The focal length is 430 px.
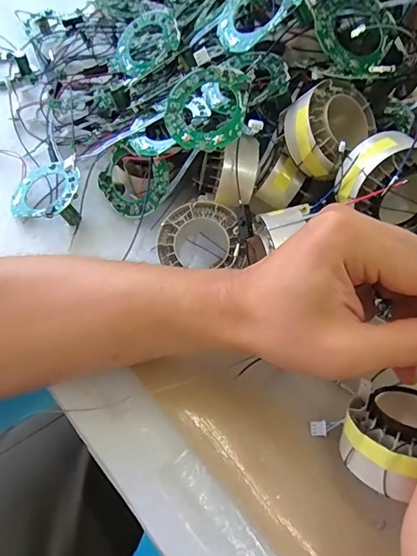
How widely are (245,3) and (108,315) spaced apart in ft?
0.831

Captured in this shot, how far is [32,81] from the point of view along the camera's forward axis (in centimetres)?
46.6

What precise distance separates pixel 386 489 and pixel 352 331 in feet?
0.311

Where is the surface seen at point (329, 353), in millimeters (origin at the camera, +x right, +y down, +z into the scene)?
(55, 35, 194)

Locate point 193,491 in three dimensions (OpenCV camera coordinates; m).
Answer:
(-0.009, 0.133, 0.266)

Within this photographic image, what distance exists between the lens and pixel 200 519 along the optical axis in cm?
25.8

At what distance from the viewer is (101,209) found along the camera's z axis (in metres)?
0.395

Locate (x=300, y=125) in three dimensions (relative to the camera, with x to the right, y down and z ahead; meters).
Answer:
(0.065, -0.107, 0.303)

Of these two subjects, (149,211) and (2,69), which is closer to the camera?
(149,211)

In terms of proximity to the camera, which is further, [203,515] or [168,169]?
[168,169]

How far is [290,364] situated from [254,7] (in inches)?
10.90

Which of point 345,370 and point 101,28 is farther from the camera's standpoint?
point 101,28

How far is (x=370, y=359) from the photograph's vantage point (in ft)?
0.632

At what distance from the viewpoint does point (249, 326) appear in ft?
0.734

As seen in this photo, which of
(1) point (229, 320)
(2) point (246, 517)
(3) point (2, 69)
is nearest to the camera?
(1) point (229, 320)

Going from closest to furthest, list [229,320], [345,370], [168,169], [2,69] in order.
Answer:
1. [345,370]
2. [229,320]
3. [168,169]
4. [2,69]

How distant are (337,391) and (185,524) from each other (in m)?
0.132

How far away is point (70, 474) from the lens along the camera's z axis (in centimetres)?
42.1

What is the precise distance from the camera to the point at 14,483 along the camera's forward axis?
41.6 centimetres

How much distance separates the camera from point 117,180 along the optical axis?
15.79 inches

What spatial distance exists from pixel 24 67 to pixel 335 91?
367 mm

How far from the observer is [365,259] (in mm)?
195

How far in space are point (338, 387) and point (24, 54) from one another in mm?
480
